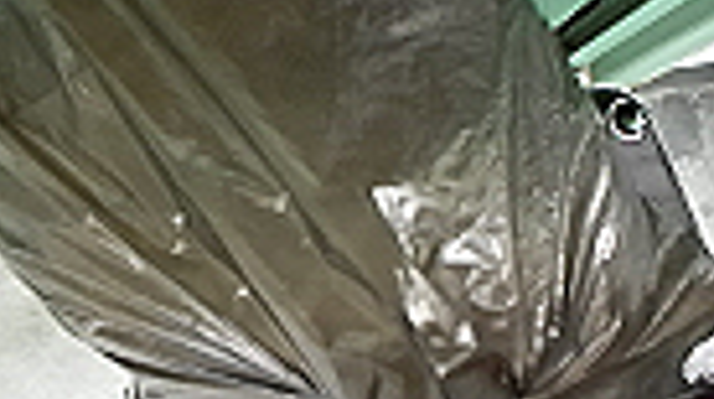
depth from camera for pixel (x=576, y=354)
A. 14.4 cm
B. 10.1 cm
A
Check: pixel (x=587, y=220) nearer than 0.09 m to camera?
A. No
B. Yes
A
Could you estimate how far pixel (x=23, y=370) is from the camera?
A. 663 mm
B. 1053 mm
A
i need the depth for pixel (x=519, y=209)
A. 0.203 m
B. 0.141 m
B
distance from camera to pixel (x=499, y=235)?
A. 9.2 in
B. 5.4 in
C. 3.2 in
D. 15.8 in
B
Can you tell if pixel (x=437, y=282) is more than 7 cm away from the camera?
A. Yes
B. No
A
